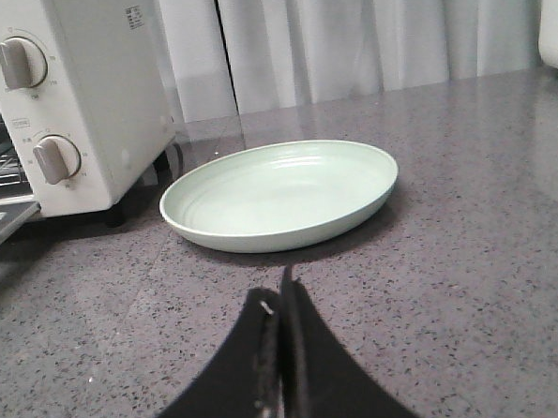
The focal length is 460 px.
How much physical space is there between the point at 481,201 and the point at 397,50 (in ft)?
1.411

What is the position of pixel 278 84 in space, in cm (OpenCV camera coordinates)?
(-0.2, -20.1, 74.3)

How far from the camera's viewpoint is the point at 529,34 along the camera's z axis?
694mm

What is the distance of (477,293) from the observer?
0.257 meters

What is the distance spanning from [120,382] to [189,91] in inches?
23.02

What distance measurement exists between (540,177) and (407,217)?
0.390 feet

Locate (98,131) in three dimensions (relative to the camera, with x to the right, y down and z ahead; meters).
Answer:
(-0.147, -0.063, 0.373)

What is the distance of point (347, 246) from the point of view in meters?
0.323

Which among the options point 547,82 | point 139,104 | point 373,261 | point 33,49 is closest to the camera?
point 373,261

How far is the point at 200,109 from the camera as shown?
2.495ft

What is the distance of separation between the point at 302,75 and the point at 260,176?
13.30 inches

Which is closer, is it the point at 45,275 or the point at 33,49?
the point at 33,49

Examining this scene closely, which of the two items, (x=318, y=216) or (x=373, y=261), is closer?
(x=373, y=261)

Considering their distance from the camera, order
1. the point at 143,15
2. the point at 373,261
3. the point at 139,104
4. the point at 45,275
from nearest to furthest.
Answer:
the point at 373,261 → the point at 45,275 → the point at 139,104 → the point at 143,15

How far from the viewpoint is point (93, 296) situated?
12.56 inches

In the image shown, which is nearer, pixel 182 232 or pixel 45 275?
pixel 182 232

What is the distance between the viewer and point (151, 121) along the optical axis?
0.486m

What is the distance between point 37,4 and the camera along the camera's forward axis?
319 millimetres

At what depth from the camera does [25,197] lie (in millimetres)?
402

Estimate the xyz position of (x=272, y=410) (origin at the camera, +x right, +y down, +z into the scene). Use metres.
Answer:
(-0.001, 0.035, 0.083)

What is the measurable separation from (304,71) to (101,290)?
1.717ft

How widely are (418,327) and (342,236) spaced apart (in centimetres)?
10.7

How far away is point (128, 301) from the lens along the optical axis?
306 mm
